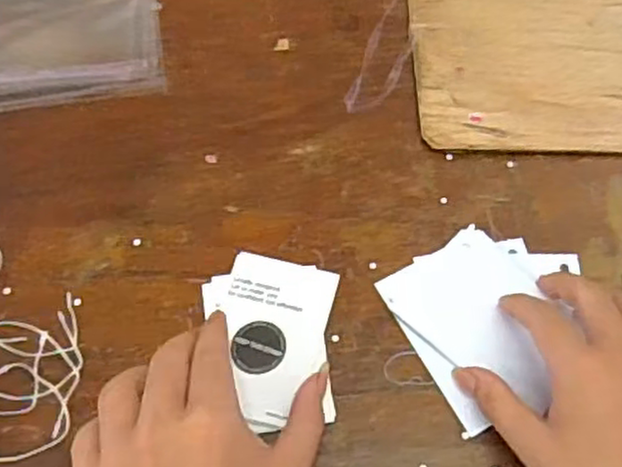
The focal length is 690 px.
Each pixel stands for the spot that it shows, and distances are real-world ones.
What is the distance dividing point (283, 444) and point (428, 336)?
0.343 ft

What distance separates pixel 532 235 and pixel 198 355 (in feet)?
0.714

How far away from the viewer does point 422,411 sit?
0.379 meters

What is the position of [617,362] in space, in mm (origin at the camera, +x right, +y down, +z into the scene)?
(146, 60, 323)

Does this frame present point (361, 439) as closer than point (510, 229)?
Yes

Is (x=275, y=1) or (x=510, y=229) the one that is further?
(x=275, y=1)

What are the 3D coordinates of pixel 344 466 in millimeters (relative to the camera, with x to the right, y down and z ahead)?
(19, 118, 368)

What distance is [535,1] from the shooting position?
0.530 metres

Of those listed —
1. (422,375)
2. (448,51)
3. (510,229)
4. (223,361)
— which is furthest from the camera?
(448,51)

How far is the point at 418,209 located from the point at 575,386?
15.4 centimetres

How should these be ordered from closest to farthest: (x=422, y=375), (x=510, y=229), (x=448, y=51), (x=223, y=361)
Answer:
(x=223, y=361) → (x=422, y=375) → (x=510, y=229) → (x=448, y=51)

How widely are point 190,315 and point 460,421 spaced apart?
161 millimetres

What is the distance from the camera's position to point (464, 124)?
0.463 metres

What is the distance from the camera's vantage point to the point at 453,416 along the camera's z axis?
0.375 metres

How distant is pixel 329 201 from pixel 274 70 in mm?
121

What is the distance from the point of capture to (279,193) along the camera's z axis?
17.53 inches

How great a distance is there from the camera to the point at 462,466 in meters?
0.364

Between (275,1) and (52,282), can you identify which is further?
(275,1)

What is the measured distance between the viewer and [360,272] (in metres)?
0.417

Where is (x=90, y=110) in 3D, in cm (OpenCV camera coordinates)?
(-14.9, -8.6, 48.4)

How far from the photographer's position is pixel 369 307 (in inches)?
16.01

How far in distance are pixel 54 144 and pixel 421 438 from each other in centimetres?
29.9

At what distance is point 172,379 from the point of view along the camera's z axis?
333mm
